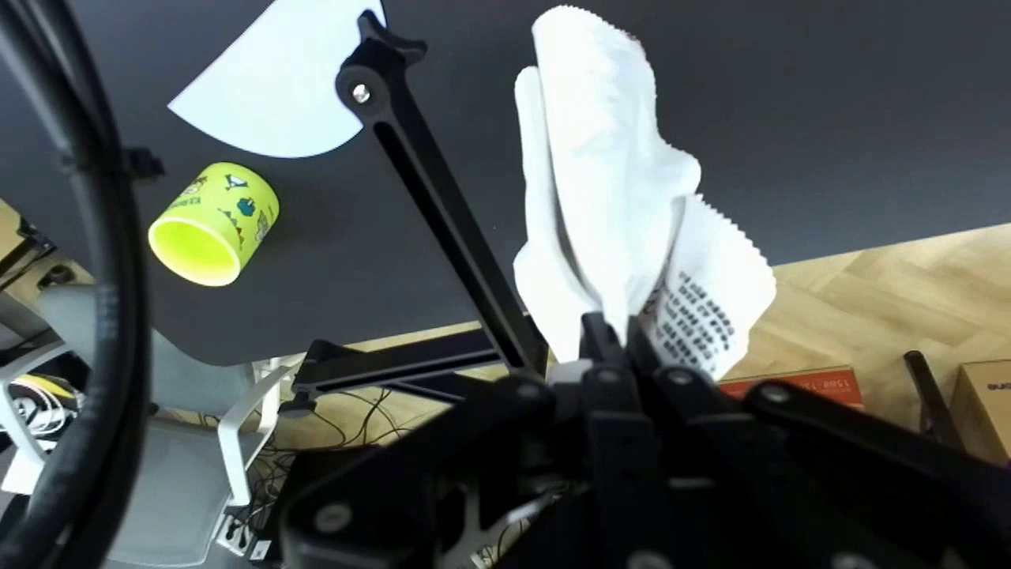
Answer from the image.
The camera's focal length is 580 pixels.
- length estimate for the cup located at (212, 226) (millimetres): 129
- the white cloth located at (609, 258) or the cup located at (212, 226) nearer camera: white cloth
